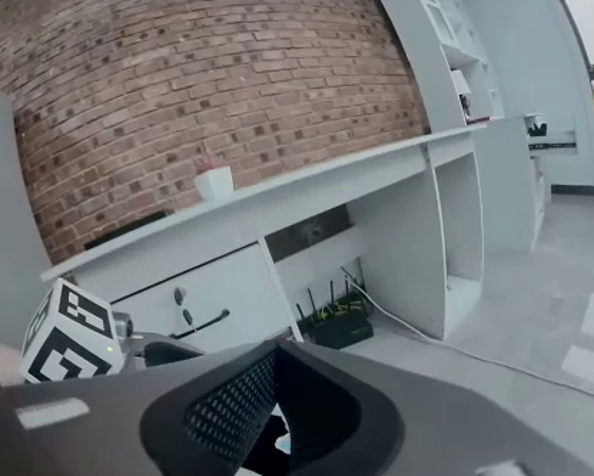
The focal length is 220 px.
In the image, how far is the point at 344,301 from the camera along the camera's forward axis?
1036mm

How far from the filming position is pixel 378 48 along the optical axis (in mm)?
1041

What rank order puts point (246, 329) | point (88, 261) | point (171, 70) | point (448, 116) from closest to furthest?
point (88, 261)
point (246, 329)
point (171, 70)
point (448, 116)

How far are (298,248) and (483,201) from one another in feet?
3.637

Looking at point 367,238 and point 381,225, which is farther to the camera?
point 367,238

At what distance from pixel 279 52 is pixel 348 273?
1.094 meters

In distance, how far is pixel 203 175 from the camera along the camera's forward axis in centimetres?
31.8

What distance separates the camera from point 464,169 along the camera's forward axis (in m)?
0.692

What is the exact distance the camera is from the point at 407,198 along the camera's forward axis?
25.50 inches

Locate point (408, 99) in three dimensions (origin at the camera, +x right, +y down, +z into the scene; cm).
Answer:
(72.2, -87.9, 117.3)

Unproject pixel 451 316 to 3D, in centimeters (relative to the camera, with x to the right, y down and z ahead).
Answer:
(60.8, 30.3, 72.8)

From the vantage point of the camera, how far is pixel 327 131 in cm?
97.3

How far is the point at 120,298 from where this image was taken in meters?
0.279

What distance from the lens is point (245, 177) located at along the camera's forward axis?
2.795 feet

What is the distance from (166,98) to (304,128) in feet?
1.956

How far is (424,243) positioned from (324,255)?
1.310 feet

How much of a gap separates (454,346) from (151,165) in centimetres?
131.2

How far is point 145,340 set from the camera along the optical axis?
0.193 meters

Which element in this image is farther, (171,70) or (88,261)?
(171,70)

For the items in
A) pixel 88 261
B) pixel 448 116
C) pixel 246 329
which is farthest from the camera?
pixel 448 116

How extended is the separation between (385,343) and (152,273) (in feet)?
2.807

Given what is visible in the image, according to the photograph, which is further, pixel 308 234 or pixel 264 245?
pixel 308 234

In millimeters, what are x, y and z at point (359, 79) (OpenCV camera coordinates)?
(353, -861, 1012)
